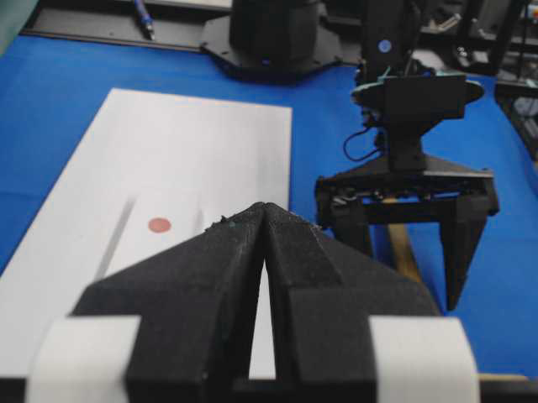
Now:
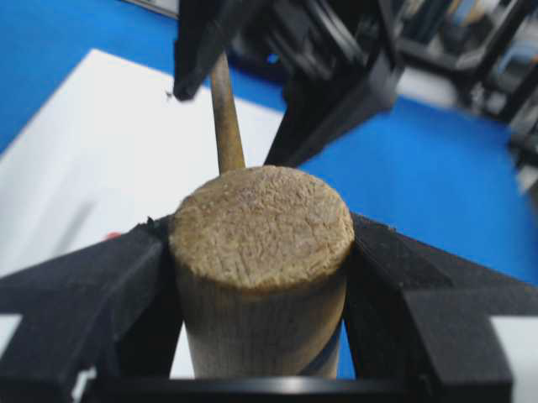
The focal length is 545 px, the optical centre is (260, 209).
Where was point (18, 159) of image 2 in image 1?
[67, 182]
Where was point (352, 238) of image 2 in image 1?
moved
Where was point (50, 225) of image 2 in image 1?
[103, 225]
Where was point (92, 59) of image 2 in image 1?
[110, 95]
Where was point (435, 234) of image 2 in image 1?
hidden
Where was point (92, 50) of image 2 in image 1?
[112, 90]
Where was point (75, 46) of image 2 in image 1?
[94, 89]
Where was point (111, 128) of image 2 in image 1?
[137, 145]
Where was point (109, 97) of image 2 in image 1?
[131, 122]
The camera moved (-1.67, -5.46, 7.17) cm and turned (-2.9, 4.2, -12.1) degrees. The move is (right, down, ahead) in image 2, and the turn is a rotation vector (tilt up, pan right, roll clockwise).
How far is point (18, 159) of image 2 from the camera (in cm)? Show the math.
Same point in image 1: (67, 182)
Lens distortion: small
Corrected for the turn = (67, 182) rotated by (2.9, -4.2, 12.1) degrees = (33, 108)
Disparity in y = 108 - 159 = -51 px
Pixels from centre = 108 - 209 = -101 px
Depth = (focal length * move down - pixels from centre * move ahead) / disparity = (545 * (-5.46) - (-101) * 7.17) / (-51) = (-2975.7 - (-724.17)) / (-51) = -2251.53 / (-51) = 44.1 cm
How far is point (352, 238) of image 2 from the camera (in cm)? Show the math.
Same point in image 1: it moved, so can't triangulate
Depth by eye ≈ 11.9 cm
